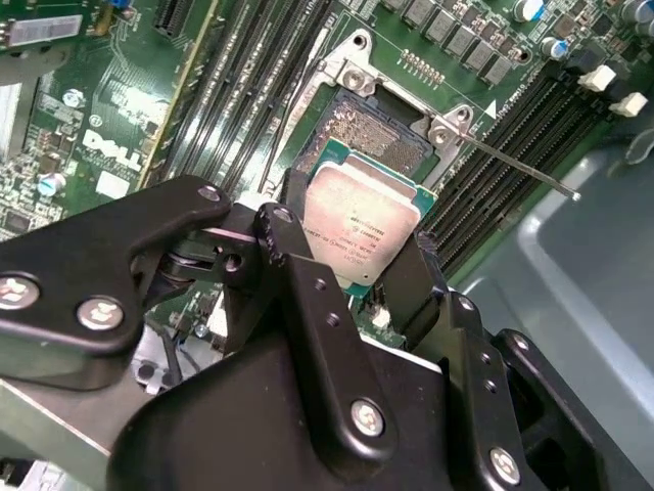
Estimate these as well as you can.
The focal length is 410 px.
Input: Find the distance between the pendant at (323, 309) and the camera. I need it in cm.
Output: Can't see any pendant.
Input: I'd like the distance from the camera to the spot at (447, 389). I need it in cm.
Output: 8.9
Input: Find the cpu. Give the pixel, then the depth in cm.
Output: (358, 219), 14.5 cm
